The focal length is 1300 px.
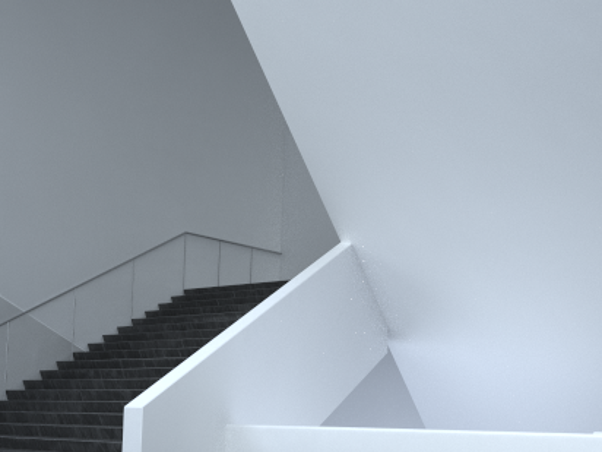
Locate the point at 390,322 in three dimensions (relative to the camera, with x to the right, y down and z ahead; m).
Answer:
(1.40, 1.50, 20.00)

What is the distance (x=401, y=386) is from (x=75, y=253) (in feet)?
22.2

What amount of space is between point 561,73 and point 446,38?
1.44 m

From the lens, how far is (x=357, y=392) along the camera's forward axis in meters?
25.8

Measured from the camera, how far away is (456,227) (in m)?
16.4

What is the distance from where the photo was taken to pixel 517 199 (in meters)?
15.0

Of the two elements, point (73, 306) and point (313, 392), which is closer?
point (313, 392)

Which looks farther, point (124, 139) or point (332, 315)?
point (124, 139)

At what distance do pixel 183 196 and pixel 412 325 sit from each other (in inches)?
283

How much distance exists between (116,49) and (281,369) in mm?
9331

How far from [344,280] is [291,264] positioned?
9.22m

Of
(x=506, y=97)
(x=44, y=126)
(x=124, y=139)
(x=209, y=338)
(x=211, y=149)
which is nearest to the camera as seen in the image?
(x=506, y=97)

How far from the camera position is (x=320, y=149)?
1733 centimetres

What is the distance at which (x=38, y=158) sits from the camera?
71.9 feet

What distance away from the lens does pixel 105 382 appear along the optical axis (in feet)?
64.2

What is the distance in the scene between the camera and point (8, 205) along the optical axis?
21257 mm

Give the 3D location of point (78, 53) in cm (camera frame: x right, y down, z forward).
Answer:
(-382, -296, 2289)

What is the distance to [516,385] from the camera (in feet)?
61.3

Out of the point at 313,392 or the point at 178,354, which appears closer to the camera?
the point at 313,392

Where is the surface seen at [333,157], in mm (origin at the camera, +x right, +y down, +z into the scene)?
(443, -907, 17236)

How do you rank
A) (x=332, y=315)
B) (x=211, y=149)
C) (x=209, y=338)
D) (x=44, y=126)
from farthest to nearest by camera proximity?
(x=211, y=149)
(x=44, y=126)
(x=209, y=338)
(x=332, y=315)

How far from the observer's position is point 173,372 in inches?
563

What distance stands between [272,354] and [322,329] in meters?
1.64
